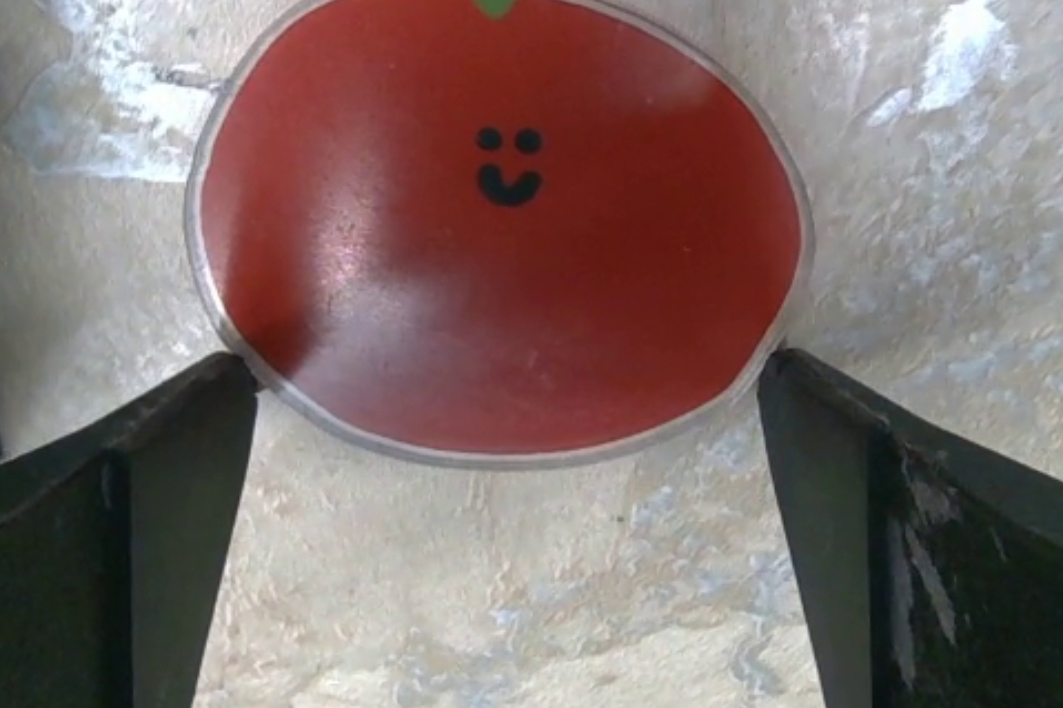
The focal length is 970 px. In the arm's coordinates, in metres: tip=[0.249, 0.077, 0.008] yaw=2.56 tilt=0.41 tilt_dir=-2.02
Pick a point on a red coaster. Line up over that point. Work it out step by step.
Red coaster: at (502, 225)
Spot straight below the gripper: (506, 367)
Gap right in the image ≈ 0.000 m
Gap up in the image ≈ 0.027 m
Image right, in the arm's axes = (cos(yaw), sin(yaw)) = (cos(2.56), sin(2.56)) = (-0.836, 0.549)
Image up, in the arm's axes = (-sin(yaw), cos(yaw)) = (-0.549, -0.836)
Move = gap right × image right + gap up × image up = 0.000 × (-0.836, 0.549) + 0.027 × (-0.549, -0.836) = (-0.015, -0.023) m
Target = tip + move = (0.249, 0.077) + (-0.015, -0.023) = (0.234, 0.054) m
Distance to move = √((-0.015)² + (-0.023)²) = 0.027 m
Lined up before moving (within 0.02 m)? 0.027 ≥ 0.02, so no
